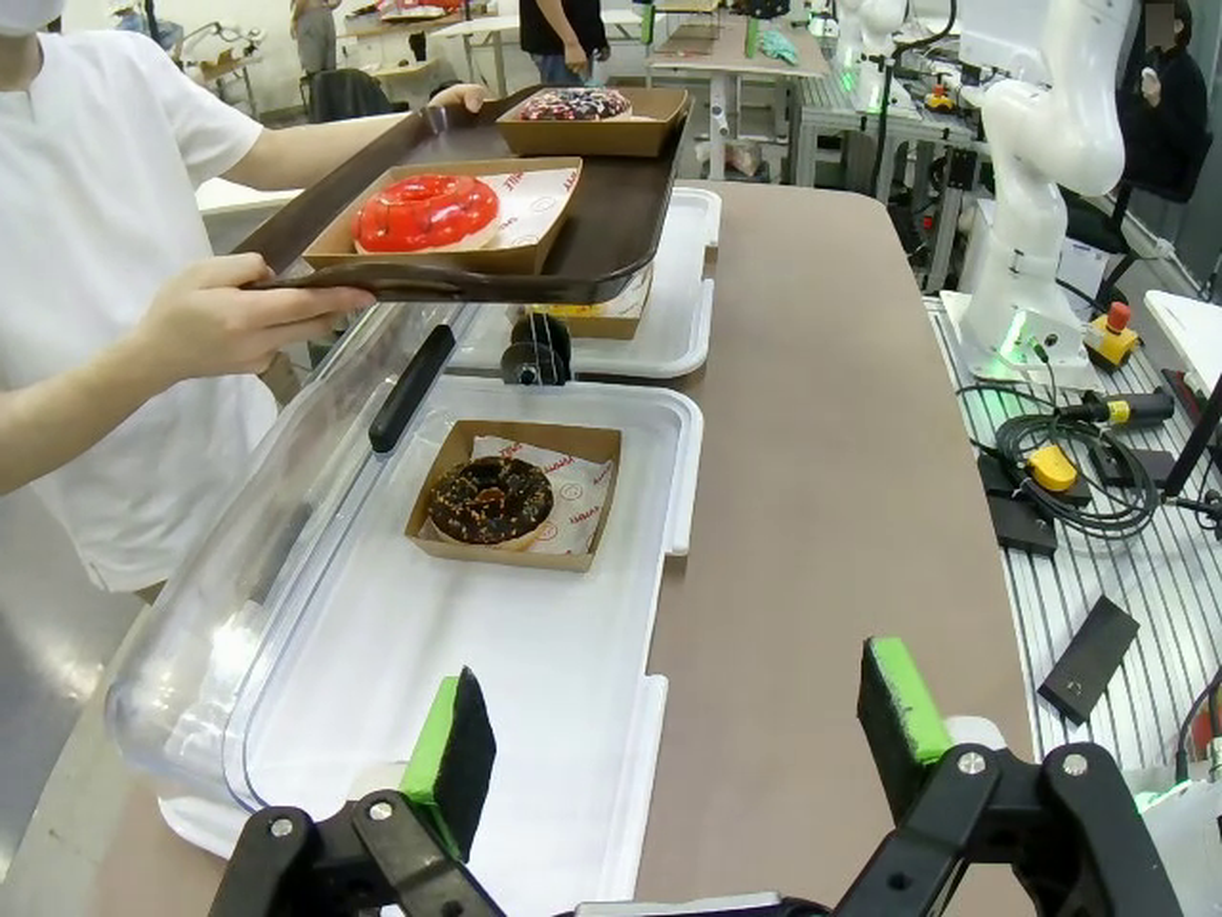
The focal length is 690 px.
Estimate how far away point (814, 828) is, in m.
0.354
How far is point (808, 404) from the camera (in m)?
0.625
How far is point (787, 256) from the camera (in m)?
0.835
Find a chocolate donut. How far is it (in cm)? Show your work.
Pixel: (489, 501)
Endpoints: (432, 495), (549, 508)
Span in the image = sqrt((549 - 432)**2 + (508 - 495)**2) = 118 px
Real span ~ 9.1 cm
Distance = focal length * real span / span in the image = 690 * 9.1 / 118 = 53.2 cm
